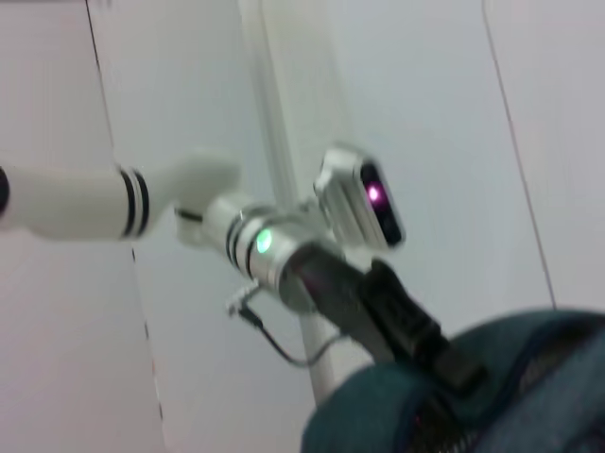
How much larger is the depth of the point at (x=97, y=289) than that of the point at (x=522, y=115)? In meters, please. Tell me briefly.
Depth difference is 0.64 m.
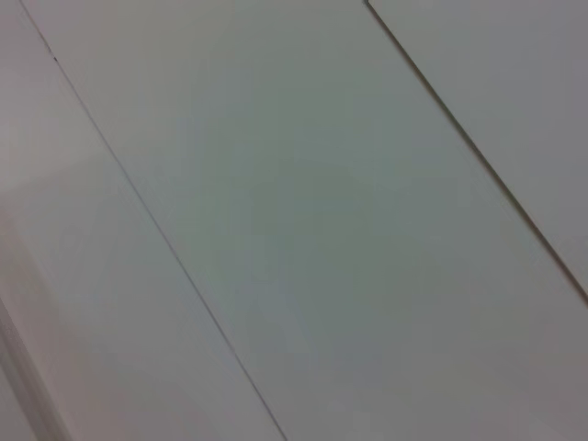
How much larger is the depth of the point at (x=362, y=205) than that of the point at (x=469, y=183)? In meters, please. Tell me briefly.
Depth difference is 0.06 m.
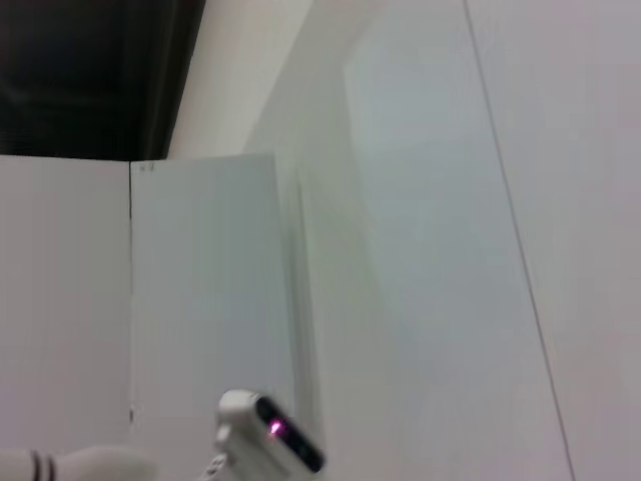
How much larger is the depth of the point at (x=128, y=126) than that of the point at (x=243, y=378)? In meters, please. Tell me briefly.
Depth difference is 3.36 m.
